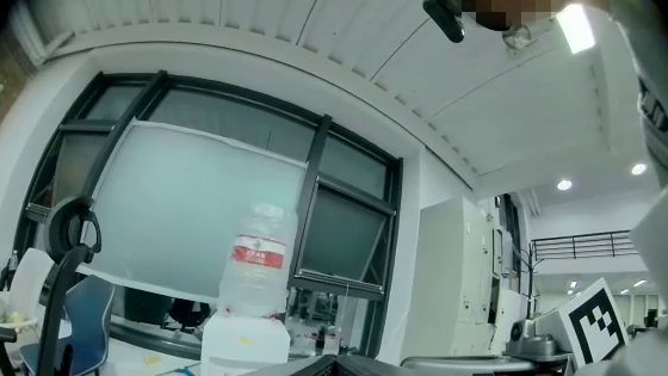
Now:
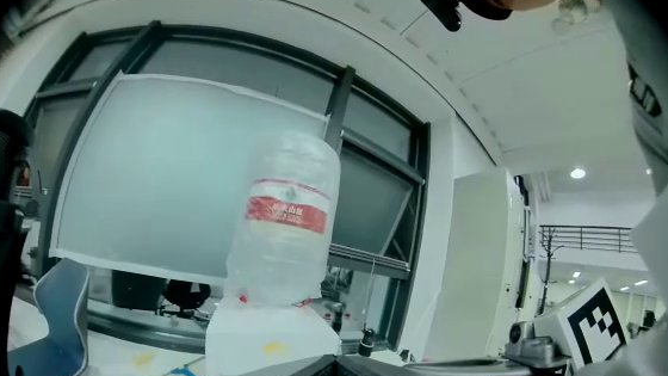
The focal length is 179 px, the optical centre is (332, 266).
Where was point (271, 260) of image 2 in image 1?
[245, 286]
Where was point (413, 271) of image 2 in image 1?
[387, 293]
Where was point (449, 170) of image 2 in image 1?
[416, 201]
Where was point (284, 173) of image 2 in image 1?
[253, 231]
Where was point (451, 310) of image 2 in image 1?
[418, 328]
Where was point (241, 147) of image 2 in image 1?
[236, 193]
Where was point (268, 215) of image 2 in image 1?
[244, 258]
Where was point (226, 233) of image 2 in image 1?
[223, 263]
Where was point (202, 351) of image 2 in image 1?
[199, 357]
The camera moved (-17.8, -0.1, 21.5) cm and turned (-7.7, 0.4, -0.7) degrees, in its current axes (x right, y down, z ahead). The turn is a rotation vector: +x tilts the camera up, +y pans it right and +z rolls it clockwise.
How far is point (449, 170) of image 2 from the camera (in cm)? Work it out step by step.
In image 1: (416, 201)
Lens distortion: too large to triangulate
Depth by eye ≈ 121.3 cm
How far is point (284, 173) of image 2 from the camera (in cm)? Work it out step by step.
In image 1: (253, 231)
Lens distortion: too large to triangulate
Depth by eye ≈ 36.9 cm
